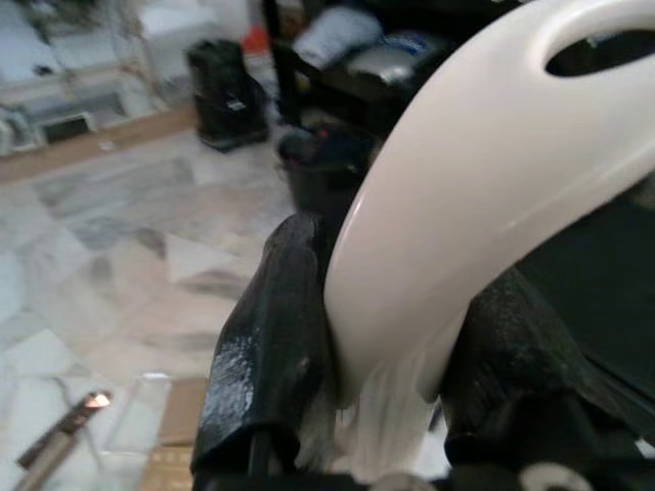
- Work out how far the spot at pixel (x=29, y=437) is from the camera's viewpoint.
A: 40.9cm B: 172.5cm C: 19.9cm D: 84.0cm
- D: 84.0cm
- Please report the distance between the lens and the cream dustpan handle at (x=482, y=174).
A: 7.0cm B: 3.3cm C: 14.9cm D: 1.5cm
- A: 7.0cm
- The spot at pixel (x=74, y=433) vs the spot at pixel (x=381, y=385): is the first one farther from the camera?
A: Yes B: No
- A: Yes
- In this image, is the spot at pixel (x=92, y=453) over 170cm away from the camera?
A: No B: Yes
- A: No
- What's the z-distance of the spot at pixel (x=104, y=389) from the camera?
A: 148.1cm B: 54.8cm C: 90.1cm D: 243.6cm
- C: 90.1cm
- Give me the range from the camera to the spot at pixel (x=431, y=286).
A: 14.8cm B: 7.1cm
- B: 7.1cm
- The spot at pixel (x=341, y=316) is how far from the camera?
A: 6.3cm B: 11.1cm C: 3.6cm D: 2.1cm
- A: 6.3cm
